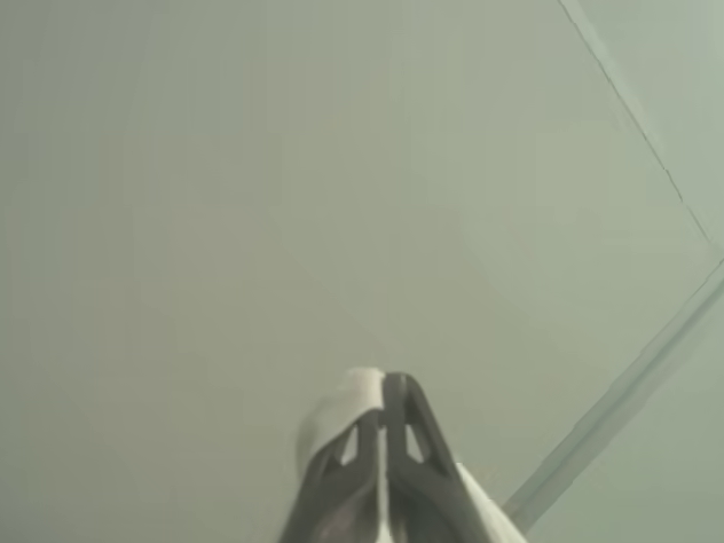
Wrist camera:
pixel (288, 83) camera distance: 57.5 centimeters.
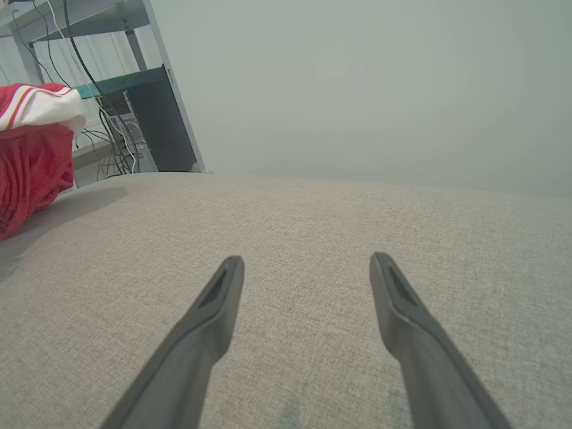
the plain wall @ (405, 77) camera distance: 53.0 centimeters.
